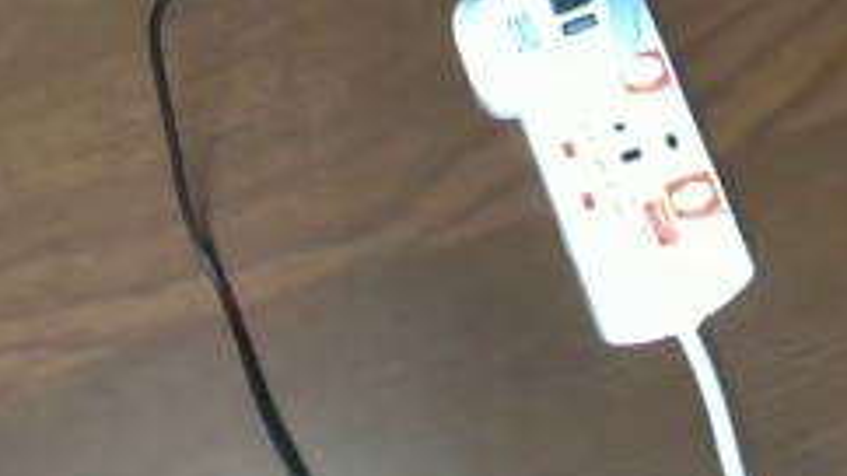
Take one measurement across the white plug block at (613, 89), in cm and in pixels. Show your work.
Actual span ≈ 6.4 cm
Opposite edges: (524, 127), (670, 66)
Span in the image = √((670 − 524)² + (127 − 66)²) = 158 px
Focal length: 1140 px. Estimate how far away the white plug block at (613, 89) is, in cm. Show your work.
Distance = focal length × actual span / span in the image = 1140 × 6.4 / 158 = 46.2 cm
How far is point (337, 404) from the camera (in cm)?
48.7
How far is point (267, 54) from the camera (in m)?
0.515
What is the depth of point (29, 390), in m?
0.510
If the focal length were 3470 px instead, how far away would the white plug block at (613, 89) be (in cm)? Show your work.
Distance = focal length × actual span / span in the image = 3470 × 6.4 / 158 = 140.6 cm
